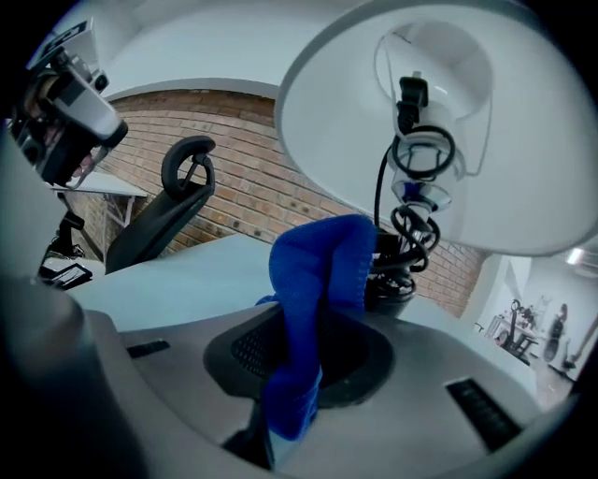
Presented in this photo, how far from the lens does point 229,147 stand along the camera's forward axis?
0.59 meters

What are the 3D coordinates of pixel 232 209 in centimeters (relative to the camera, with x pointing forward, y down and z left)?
(62.9, -12.7, 32.5)

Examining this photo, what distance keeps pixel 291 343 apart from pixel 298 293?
4.4 centimetres

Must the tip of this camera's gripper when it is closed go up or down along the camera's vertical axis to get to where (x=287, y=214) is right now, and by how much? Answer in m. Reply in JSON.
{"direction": "up", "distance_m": 0.150}

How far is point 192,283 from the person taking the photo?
0.19 meters

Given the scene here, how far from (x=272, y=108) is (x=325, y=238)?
0.82 meters

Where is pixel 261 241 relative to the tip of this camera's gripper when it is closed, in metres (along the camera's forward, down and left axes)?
(0.538, -0.024, 0.176)

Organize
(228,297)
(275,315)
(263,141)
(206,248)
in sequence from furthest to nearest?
(263,141)
(206,248)
(228,297)
(275,315)

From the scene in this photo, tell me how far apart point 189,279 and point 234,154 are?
2.063ft

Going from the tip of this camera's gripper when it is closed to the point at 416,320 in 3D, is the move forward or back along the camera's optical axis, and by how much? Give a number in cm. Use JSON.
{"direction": "forward", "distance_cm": 26.5}

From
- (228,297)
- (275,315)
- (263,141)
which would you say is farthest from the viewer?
(263,141)

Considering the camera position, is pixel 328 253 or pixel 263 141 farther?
pixel 263 141

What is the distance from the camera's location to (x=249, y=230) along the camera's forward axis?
0.65m

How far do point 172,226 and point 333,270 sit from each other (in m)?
0.24

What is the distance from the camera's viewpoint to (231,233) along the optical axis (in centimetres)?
64.2

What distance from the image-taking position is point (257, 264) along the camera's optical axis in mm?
389

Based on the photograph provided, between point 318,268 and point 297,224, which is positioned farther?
point 297,224

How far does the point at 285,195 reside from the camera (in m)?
0.64

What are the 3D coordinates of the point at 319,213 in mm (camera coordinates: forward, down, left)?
(652, -103, -88)

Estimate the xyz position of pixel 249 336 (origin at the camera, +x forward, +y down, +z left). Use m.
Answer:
(0.063, 0.053, 0.026)

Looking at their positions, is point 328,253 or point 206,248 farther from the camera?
point 206,248

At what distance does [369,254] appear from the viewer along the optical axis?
0.09 meters

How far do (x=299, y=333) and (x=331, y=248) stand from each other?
7.0 centimetres

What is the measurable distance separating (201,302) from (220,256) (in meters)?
0.18

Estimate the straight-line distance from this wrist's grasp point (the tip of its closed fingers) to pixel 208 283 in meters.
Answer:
0.19

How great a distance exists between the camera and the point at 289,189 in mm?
632

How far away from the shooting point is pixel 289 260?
0.335ft
